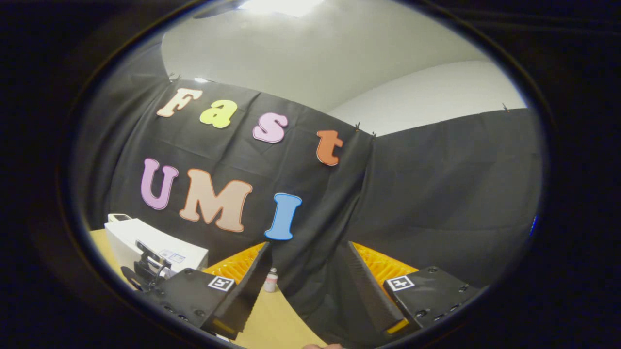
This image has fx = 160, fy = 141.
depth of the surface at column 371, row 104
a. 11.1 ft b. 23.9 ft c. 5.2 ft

c. 5.2 ft

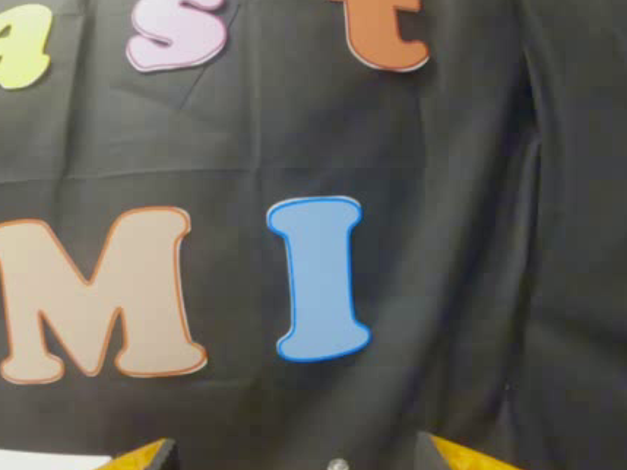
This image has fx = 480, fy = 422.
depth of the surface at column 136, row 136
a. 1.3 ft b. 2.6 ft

b. 2.6 ft

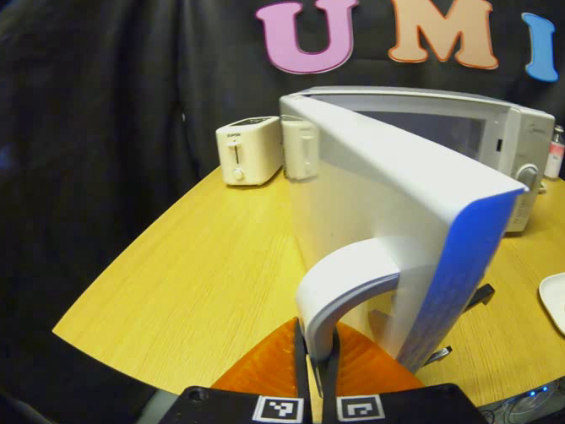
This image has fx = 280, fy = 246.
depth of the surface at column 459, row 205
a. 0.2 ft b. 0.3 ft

a. 0.2 ft

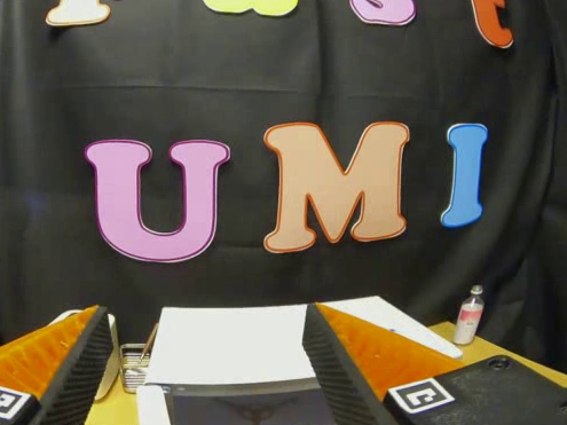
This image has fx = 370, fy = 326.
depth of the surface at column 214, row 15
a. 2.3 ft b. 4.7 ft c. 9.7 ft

a. 2.3 ft

